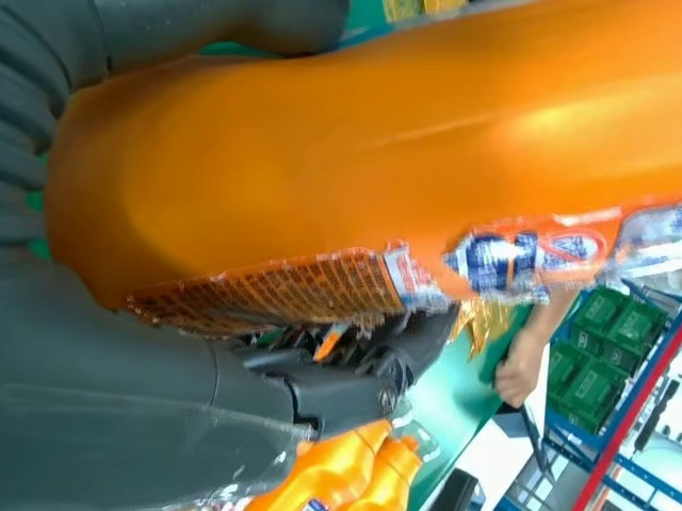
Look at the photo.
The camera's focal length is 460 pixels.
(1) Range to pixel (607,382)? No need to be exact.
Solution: Its depth is about 2.4 m.
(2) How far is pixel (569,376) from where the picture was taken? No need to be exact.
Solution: I'd say 2.5 m.
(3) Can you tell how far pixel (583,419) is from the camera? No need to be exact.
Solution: The camera is 2.3 m from pixel (583,419).
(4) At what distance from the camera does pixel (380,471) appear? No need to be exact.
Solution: 0.5 m, roughly.
